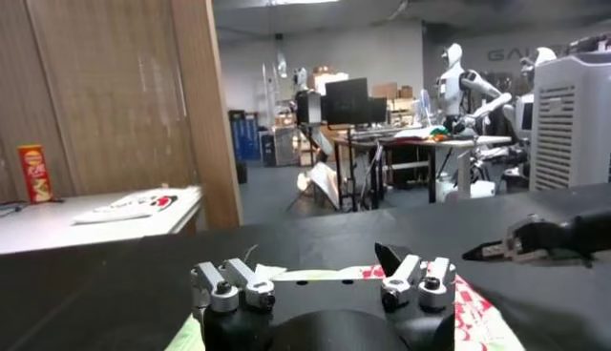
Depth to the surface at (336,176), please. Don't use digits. Twelve feet
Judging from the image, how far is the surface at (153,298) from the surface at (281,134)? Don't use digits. Twenty feet
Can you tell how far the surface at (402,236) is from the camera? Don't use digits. Two feet
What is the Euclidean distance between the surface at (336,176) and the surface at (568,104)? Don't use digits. Eight feet
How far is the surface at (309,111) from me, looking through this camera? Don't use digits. Ten feet
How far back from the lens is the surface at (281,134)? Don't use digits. Twenty-one feet
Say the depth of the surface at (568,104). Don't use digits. Four feet
